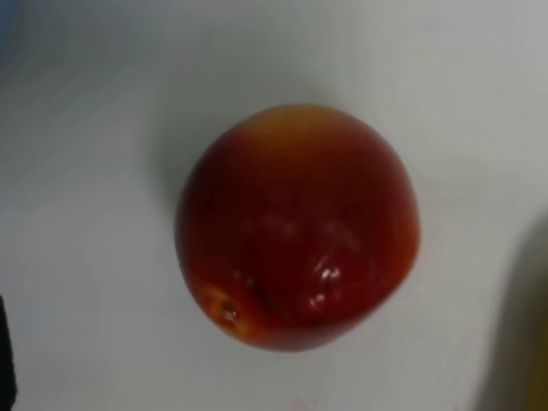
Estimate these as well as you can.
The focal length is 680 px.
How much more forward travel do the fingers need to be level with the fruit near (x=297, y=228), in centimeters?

Around 6.0 centimeters to go.

